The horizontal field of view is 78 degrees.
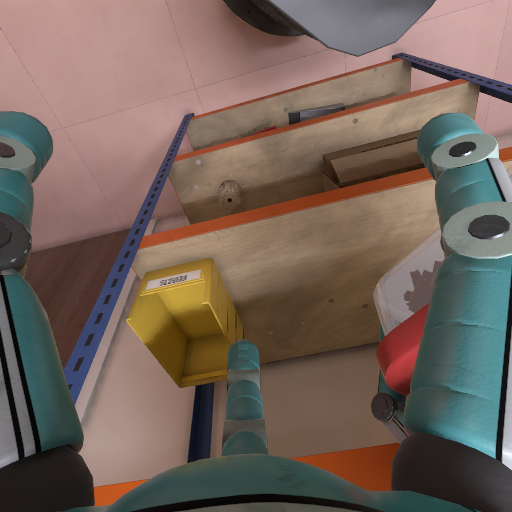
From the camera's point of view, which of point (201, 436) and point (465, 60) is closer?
point (201, 436)

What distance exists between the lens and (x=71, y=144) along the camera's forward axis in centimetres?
139.4

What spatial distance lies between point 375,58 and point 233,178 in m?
0.81

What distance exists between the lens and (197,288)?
66.2 cm

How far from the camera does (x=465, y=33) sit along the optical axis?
1.20m

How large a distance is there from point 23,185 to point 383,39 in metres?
0.45

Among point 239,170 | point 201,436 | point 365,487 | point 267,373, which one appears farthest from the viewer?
point 239,170

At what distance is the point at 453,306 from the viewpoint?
6.0cm

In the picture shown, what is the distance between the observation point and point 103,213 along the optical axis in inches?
63.59

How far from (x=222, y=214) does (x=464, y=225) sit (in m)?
1.00

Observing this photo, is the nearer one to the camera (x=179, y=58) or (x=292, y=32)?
(x=292, y=32)

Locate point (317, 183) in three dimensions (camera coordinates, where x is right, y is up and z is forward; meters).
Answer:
(0.193, 0.228, 0.992)

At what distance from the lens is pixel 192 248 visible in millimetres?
601

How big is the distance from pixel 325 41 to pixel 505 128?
4.981 feet

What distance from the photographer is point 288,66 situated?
4.085 feet

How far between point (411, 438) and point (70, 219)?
1869 mm

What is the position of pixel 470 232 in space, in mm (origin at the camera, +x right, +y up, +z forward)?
(47, 5, 69)

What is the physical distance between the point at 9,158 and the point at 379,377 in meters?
0.23

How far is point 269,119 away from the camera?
1271 millimetres

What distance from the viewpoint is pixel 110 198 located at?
1.56m

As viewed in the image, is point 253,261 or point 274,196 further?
point 274,196

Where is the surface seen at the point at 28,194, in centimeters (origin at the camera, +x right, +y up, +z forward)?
(-6.0, 1.6, 8.3)

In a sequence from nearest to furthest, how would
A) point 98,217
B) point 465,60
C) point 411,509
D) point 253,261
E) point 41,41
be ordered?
point 411,509 → point 253,261 → point 41,41 → point 465,60 → point 98,217
